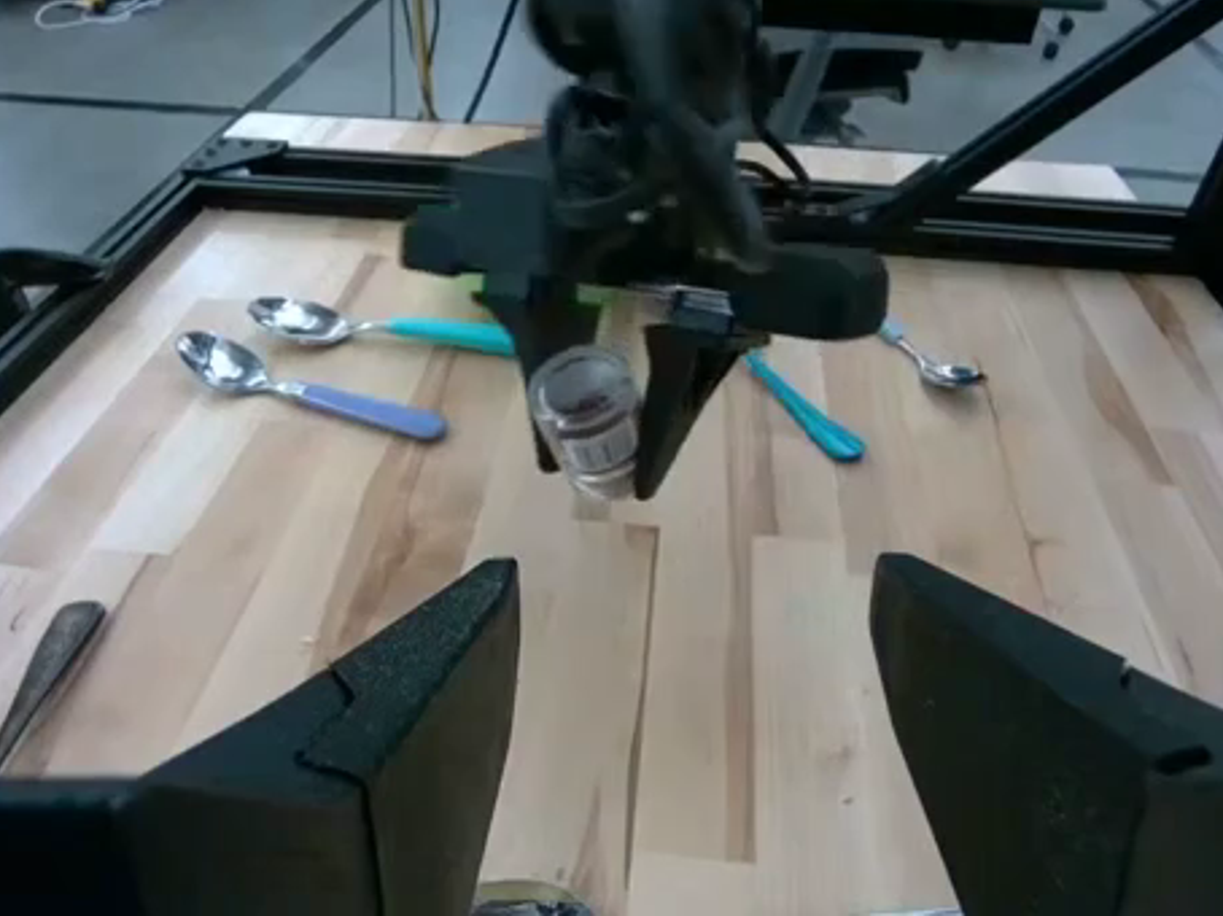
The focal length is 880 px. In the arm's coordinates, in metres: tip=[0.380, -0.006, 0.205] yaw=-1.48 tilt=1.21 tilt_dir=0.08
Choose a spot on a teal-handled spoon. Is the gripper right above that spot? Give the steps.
Teal-handled spoon: pixel (841, 445)
Spot straight below the gripper: below the image
Gap right in the image: about 0.110 m
Gap up in the image: about 0.277 m
Image right, in the arm's axes = (cos(yaw), sin(yaw)) = (cos(-1.48), sin(-1.48)) = (0.091, -0.996)
Image up, in the arm's axes = (-sin(yaw), cos(yaw)) = (0.996, 0.091)
Move = gap right * image right + gap up * image up = 0.110 * (0.091, -0.996) + 0.277 * (0.996, 0.091) = (0.286, -0.084) m
New position = tip + move = (0.380, -0.006) + (0.286, -0.084) = (0.666, -0.090) m
Length of the move = sqrt(0.286^2 + (-0.084)^2) = 0.298 m
Lined up (within 0.02 m)? 0.298 >= 0.02, so no
